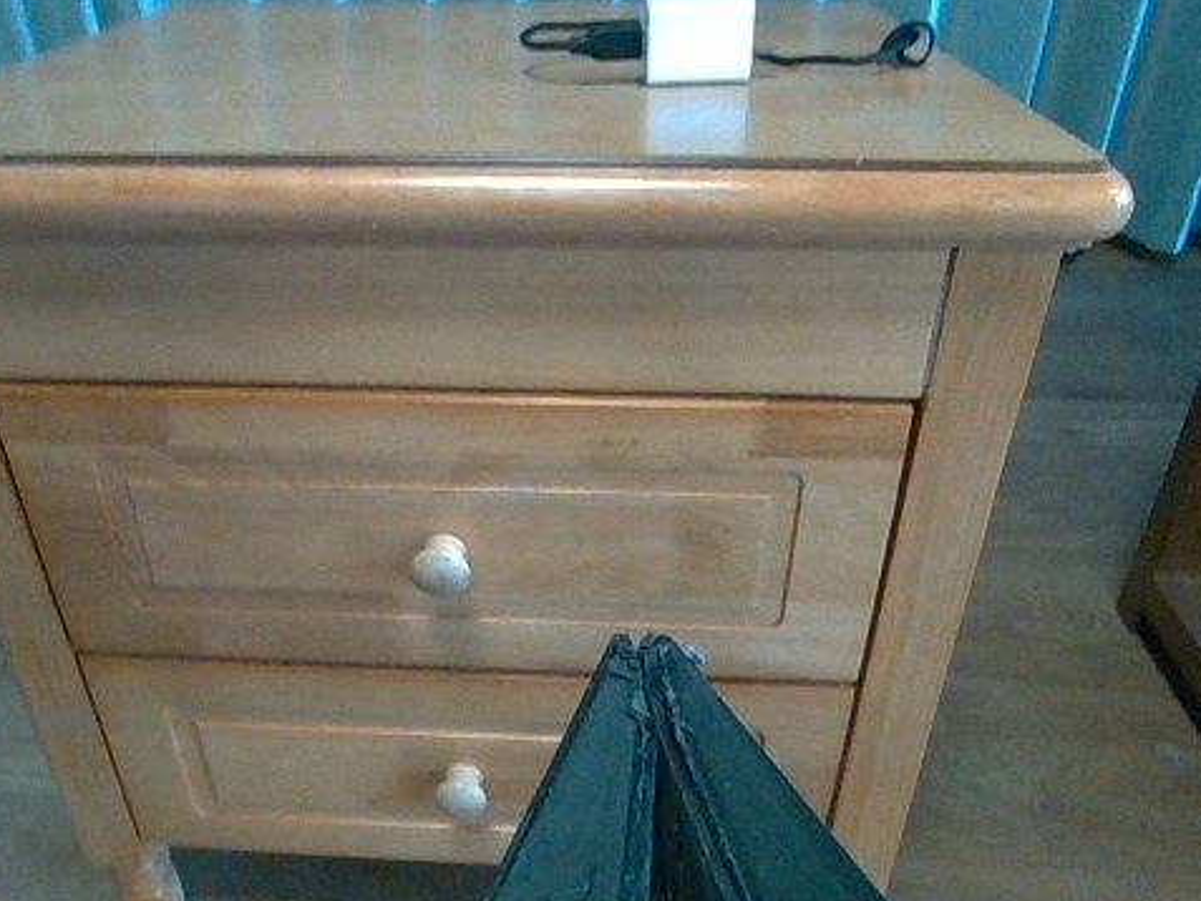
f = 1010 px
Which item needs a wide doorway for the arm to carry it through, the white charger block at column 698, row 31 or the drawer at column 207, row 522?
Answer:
The drawer
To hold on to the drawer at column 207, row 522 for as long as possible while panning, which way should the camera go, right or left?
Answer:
Left
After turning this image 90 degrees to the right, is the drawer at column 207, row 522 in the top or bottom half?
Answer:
Top
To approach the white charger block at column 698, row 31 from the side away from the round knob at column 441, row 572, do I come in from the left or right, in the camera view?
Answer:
Right
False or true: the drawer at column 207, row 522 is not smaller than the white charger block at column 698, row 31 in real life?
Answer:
True
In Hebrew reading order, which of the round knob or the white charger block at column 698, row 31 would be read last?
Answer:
The round knob
